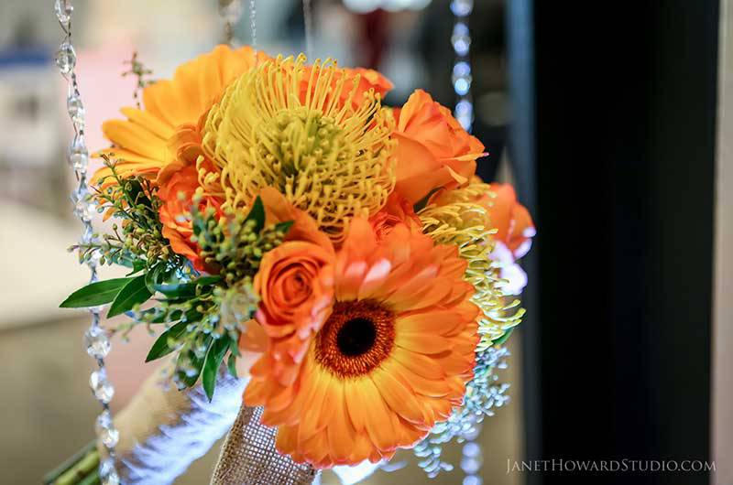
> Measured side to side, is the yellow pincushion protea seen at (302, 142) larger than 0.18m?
nope
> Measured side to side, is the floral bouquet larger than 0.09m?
yep
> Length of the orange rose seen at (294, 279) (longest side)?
It's 0.07m long.
